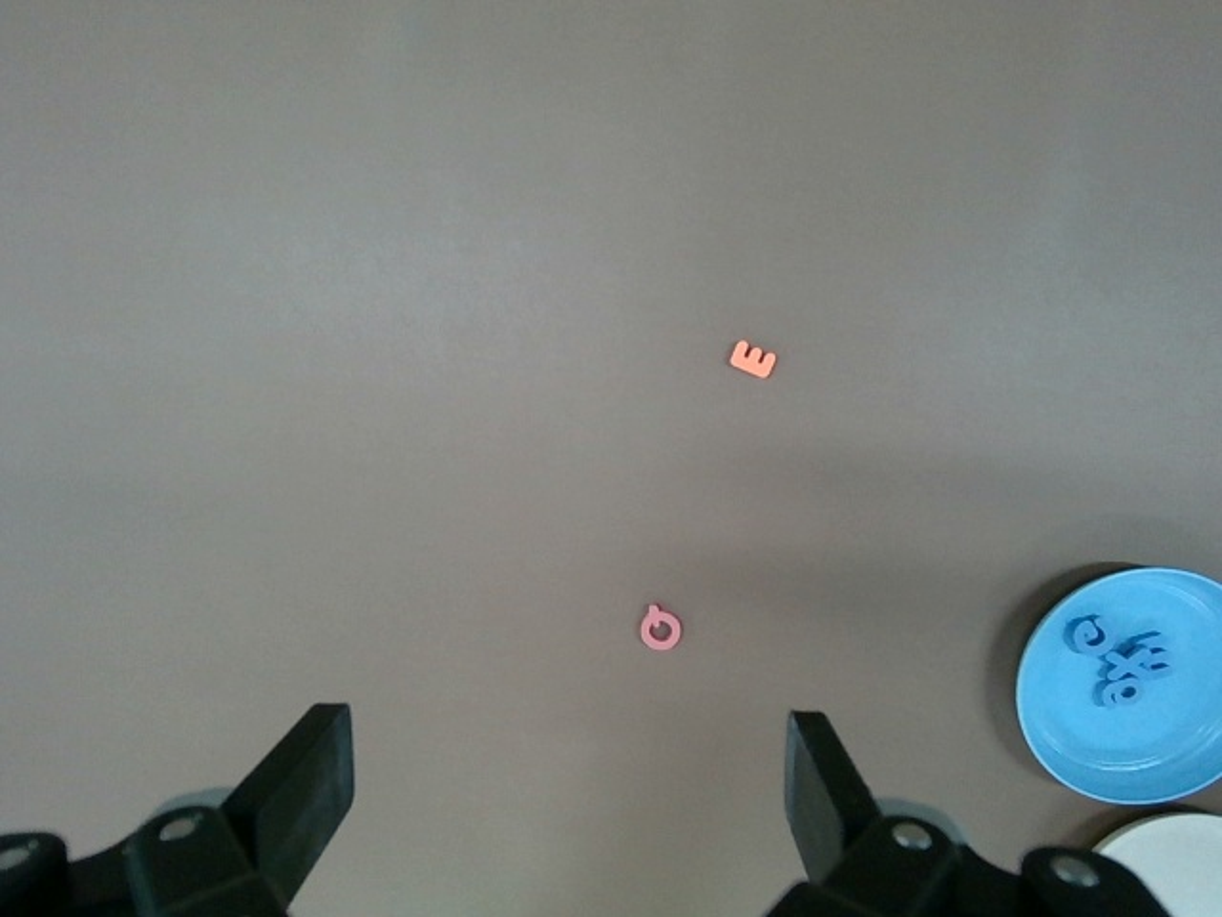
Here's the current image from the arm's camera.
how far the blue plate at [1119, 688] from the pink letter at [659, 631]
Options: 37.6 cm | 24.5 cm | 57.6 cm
37.6 cm
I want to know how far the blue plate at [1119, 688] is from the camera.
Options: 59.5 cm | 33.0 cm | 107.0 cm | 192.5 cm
59.5 cm
